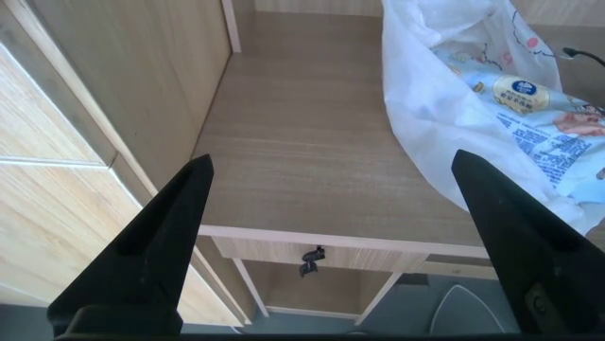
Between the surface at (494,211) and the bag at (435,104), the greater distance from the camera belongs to the bag at (435,104).
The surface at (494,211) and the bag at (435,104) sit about 10.4in from each other.
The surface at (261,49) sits 21.2in from the camera.
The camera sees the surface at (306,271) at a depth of 16.5in.
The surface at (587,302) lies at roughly 2.8in from the camera.
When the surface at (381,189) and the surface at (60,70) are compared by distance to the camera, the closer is the surface at (60,70).
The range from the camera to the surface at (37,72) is 7.6in.
